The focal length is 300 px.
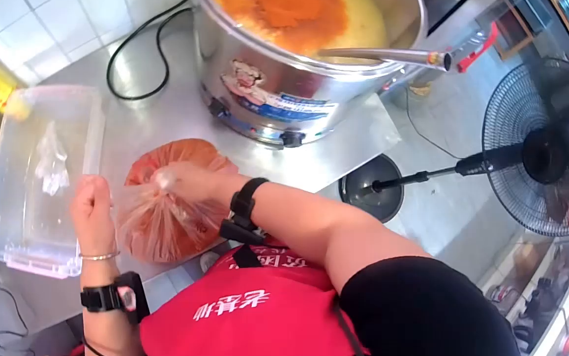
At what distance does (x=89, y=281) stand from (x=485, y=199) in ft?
7.160

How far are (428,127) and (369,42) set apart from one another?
1.439 m

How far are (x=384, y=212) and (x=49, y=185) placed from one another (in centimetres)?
157.4

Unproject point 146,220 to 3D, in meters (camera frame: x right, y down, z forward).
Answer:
(-0.255, 0.081, 0.518)

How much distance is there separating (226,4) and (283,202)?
15.65 inches

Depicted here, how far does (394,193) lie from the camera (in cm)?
161.3

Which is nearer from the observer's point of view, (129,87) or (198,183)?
(198,183)

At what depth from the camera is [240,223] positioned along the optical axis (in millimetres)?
453

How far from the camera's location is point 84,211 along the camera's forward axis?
1.087 feet

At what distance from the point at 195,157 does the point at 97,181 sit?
0.253 m

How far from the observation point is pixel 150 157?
580mm

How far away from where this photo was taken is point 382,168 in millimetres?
1552

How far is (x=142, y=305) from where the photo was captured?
34.4cm

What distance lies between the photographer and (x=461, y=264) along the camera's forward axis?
5.487 feet

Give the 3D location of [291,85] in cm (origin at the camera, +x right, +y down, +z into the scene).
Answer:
(1.5, -17.4, 55.6)

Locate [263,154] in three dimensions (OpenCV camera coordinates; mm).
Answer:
(-76, -84, 1097)

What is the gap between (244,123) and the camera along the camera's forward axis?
0.643m

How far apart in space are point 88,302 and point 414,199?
1708mm

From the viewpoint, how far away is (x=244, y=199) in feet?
1.406
